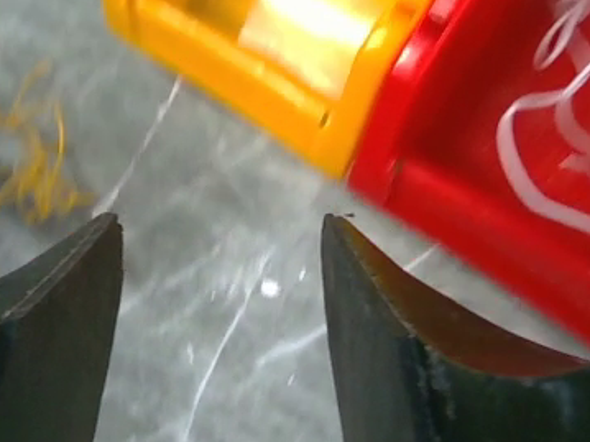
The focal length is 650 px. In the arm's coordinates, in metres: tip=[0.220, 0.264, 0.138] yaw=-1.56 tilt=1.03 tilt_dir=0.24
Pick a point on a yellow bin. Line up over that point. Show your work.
Yellow bin: pixel (248, 71)
Spot straight below the gripper: (341, 227)
Error right in the image ≈ -0.022 m
Error up in the image ≈ 0.057 m
Image right, in the arm's axes = (cos(yaw), sin(yaw)) = (cos(-1.56), sin(-1.56)) = (0.011, -1.000)
Image up, in the arm's axes = (-sin(yaw), cos(yaw)) = (1.000, 0.011)
Move = error right * image right + error up * image up = -0.022 * (0.011, -1.000) + 0.057 * (1.000, 0.011) = (0.057, 0.023) m
Goal = tip + move = (0.220, 0.264) + (0.057, 0.023) = (0.277, 0.287) m
Length of the move = sqrt(0.057^2 + 0.023^2) = 0.061 m
Lined up before the move (within 0.02 m)? 0.061 >= 0.02, so no
